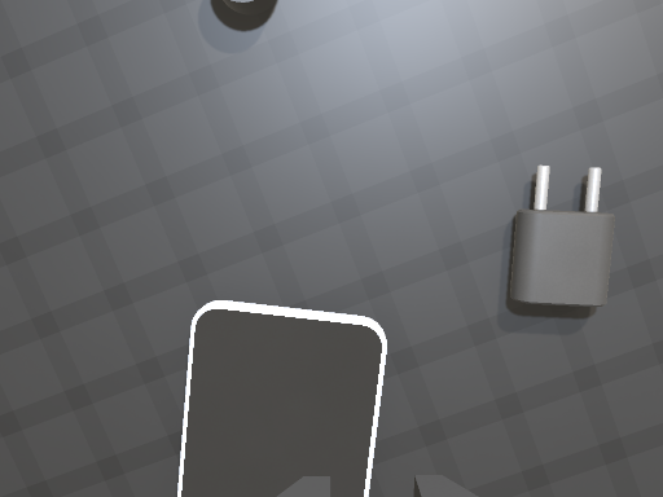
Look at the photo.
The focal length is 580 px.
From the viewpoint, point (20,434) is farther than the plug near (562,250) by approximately 3.2 cm.
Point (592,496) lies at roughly 24.0 cm from the camera.
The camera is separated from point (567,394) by 23.5 cm.
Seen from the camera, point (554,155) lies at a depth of 22.3 cm.
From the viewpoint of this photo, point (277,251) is 23.1 cm away.
